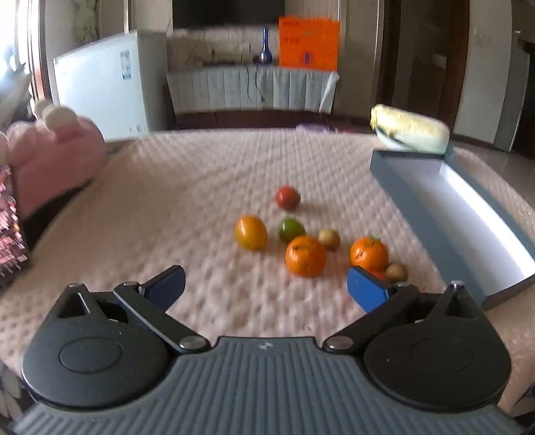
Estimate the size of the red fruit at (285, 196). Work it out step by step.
True size ≈ 3.2 cm
Edges: (278, 189), (296, 207)
Size in the image = √((296 − 278)² + (207 − 189)²) = 25 px
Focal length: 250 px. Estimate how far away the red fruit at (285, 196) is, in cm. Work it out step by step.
Distance = focal length × true size ÷ size in the image = 250 × 3.2 ÷ 25 = 32.0 cm
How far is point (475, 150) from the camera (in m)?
2.010
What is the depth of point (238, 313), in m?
0.202
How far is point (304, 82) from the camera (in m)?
1.582
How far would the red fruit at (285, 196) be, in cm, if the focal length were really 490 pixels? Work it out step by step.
Distance = focal length × true size ÷ size in the image = 490 × 3.2 ÷ 25 = 62.7 cm
